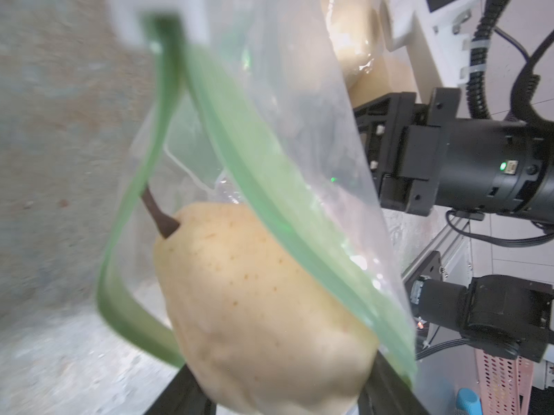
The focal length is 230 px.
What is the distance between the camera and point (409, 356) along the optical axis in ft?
0.25

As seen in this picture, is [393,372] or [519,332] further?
[519,332]

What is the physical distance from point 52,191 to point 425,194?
203 mm

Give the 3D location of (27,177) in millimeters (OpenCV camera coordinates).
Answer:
(-121, -14, 121)

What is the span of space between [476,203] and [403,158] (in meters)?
0.06

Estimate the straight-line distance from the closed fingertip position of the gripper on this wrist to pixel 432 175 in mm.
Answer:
117

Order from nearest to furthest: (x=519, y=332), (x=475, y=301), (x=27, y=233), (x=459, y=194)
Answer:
(x=27, y=233)
(x=459, y=194)
(x=519, y=332)
(x=475, y=301)

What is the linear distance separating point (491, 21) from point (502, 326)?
0.29 meters

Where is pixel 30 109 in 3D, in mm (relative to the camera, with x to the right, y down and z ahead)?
(-119, -44, 121)

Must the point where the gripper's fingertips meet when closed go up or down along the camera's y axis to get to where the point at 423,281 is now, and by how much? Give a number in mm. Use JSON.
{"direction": "down", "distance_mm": 56}

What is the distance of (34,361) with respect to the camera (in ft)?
0.40

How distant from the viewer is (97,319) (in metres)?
0.14

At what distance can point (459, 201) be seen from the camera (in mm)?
149

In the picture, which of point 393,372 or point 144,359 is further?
point 144,359

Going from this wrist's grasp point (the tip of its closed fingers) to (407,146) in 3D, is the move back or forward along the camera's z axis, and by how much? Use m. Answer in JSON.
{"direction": "forward", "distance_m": 0.040}

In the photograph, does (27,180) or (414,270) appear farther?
(414,270)

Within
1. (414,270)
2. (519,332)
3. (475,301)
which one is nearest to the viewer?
(519,332)

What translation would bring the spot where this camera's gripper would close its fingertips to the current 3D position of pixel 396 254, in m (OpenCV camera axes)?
(0.173, 0.012, 0.240)

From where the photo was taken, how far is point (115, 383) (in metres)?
0.14

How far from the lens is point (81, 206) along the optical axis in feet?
0.43

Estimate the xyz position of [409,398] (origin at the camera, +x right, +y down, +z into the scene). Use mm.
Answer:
(35, 47, 58)

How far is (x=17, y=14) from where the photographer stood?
0.12 meters

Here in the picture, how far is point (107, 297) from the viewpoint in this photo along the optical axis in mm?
138

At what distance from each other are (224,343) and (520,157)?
18.5 cm

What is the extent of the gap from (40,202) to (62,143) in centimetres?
3.0

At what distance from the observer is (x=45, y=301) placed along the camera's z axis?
0.12 m

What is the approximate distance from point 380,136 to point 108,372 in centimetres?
21.7
